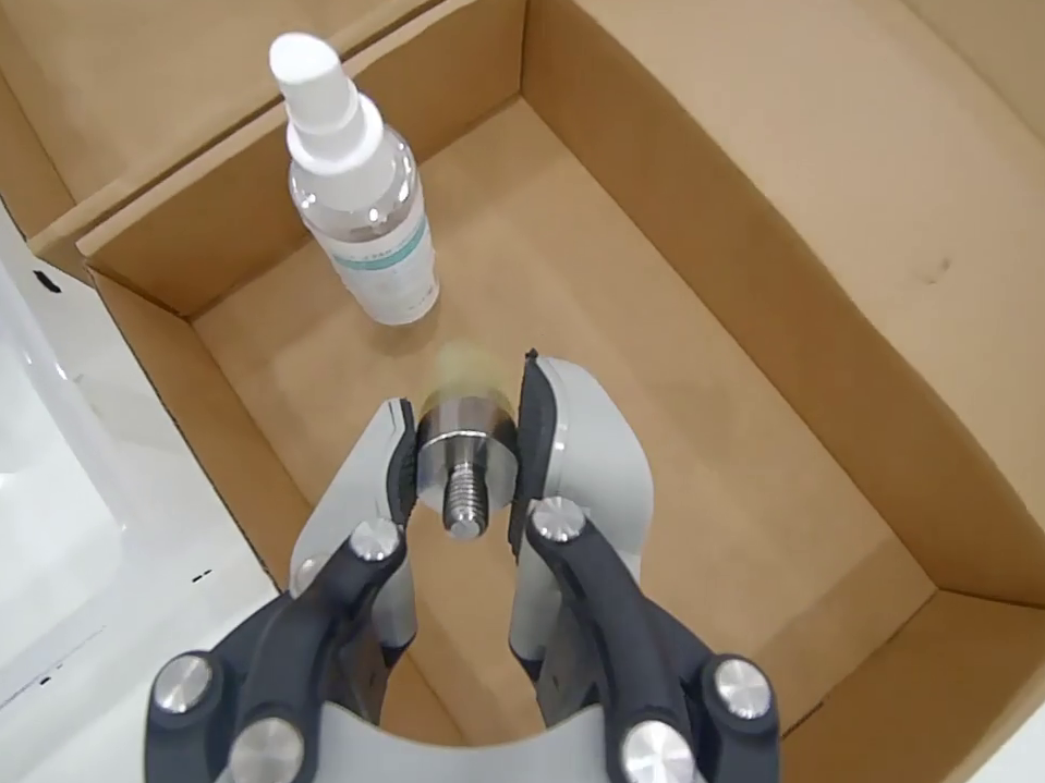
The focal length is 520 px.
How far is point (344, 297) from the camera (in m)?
0.247
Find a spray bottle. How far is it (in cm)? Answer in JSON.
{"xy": [362, 207], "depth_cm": 15.0}
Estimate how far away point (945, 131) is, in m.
0.221
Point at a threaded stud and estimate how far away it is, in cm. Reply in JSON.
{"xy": [460, 460], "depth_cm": 11.3}
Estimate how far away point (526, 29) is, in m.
0.228
